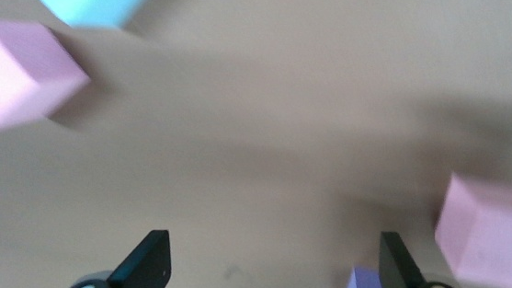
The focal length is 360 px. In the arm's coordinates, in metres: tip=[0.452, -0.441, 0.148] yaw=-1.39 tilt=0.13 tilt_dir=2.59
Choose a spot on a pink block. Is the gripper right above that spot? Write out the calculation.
Pink block: pixel (499, 237)
Where the gripper would land: (300, 154)
Offset right in the picture ≈ 0.148 m
Offset up in the picture ≈ -0.044 m
Picture right, in the arm's axes = (cos(yaw), sin(yaw)) = (cos(-1.39), sin(-1.39)) = (0.180, -0.984)
Picture up, in the arm's axes = (-sin(yaw), cos(yaw)) = (0.984, 0.180)
Move = offset right × picture right + offset up × picture up = 0.148 × (0.180, -0.984) + (-0.044) × (0.984, 0.180) = (-0.017, -0.154) m
Target = tip + move = (0.452, -0.441) + (-0.017, -0.154) = (0.435, -0.595) m
Distance to move = √((-0.017)² + (-0.154)²) = 0.155 m
Lined up (within 0.02 m)? 0.155 ≥ 0.02, so no
